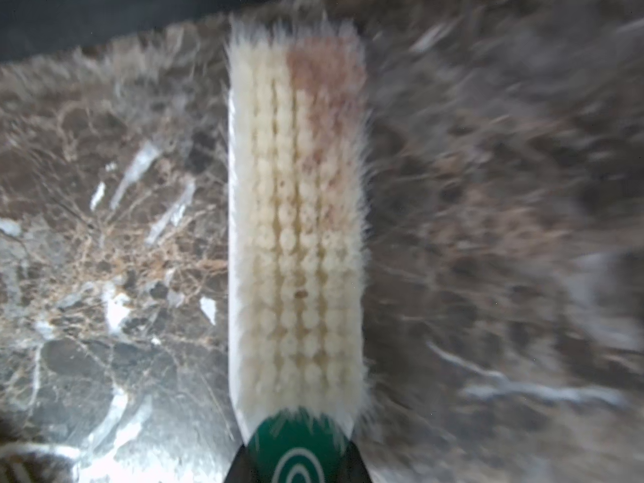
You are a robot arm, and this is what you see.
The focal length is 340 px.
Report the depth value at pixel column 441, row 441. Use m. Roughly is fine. 0.11 metres
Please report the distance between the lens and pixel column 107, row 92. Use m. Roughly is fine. 0.11 metres
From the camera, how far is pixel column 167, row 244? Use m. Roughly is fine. 0.10 metres
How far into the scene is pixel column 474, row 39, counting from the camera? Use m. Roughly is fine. 0.11 metres
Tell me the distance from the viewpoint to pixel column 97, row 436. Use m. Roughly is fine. 0.10 metres
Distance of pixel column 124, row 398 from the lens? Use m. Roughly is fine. 0.10 metres
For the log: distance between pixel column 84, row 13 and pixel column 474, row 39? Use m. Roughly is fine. 0.11 metres
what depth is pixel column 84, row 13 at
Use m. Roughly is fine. 0.09 metres
